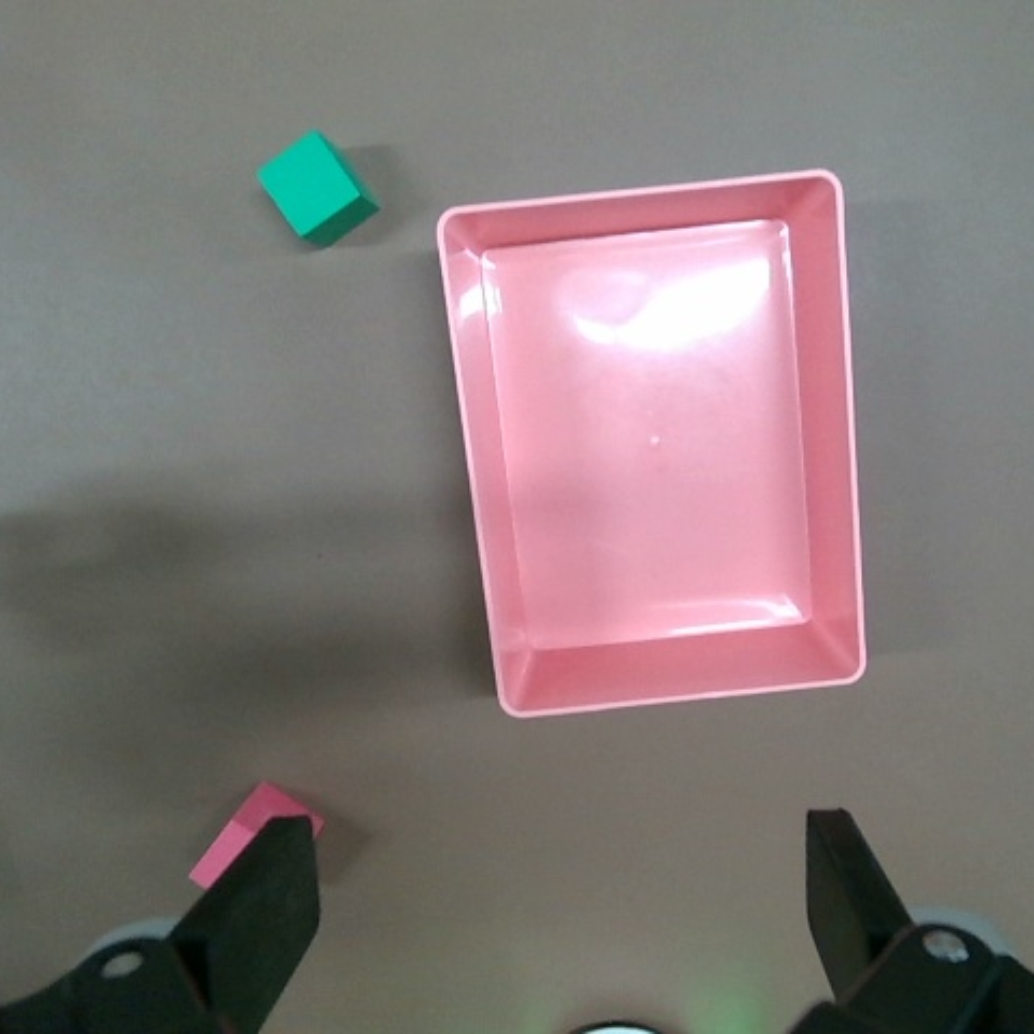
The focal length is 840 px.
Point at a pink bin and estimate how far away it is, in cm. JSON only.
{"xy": [651, 339], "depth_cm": 59.8}
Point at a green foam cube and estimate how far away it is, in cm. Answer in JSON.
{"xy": [317, 192], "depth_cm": 53.0}
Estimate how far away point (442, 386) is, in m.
0.604
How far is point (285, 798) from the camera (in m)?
0.658
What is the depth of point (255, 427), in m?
0.608
